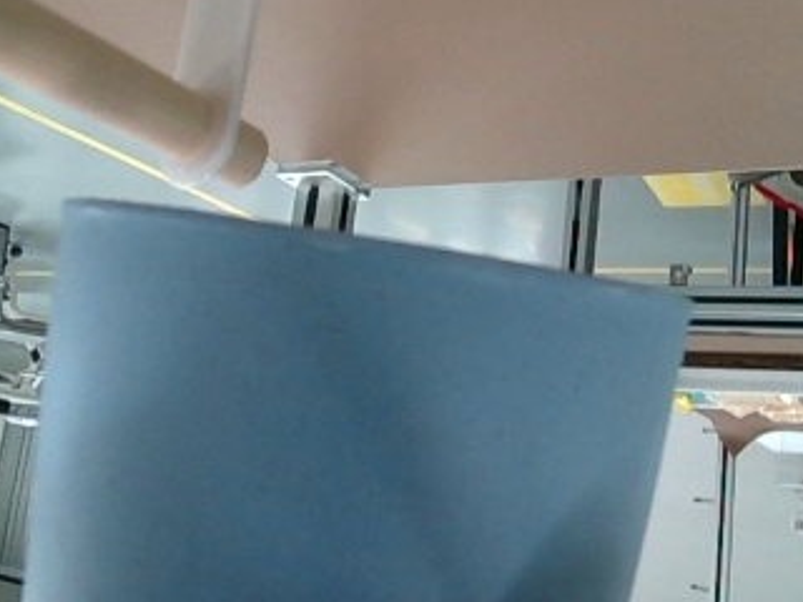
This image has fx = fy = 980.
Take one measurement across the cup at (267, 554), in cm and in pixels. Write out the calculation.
True size ≈ 8.7 cm
Endpoints: (31, 527), (627, 596)
Size in the image = √((627 − 31)² + (596 − 527)²) = 600 px
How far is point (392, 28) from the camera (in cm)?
50.4
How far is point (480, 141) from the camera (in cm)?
65.5
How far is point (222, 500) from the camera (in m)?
0.130
